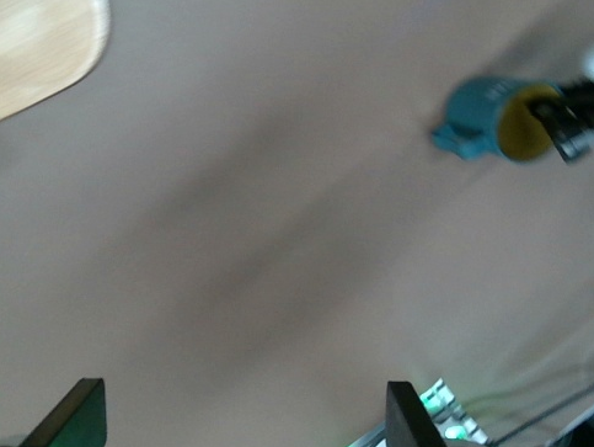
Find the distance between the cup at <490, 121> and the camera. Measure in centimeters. ~45.5 cm
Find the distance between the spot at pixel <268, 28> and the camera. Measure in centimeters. ~45.6 cm
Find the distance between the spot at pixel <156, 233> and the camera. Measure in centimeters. ~49.9 cm
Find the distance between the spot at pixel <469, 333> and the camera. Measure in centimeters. ~66.6 cm
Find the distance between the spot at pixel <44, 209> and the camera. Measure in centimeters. ~46.0 cm
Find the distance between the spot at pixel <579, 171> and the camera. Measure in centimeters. ~61.8 cm
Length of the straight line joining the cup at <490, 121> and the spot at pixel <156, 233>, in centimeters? ~35.1 cm
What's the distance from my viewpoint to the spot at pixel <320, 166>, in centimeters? ~52.1 cm
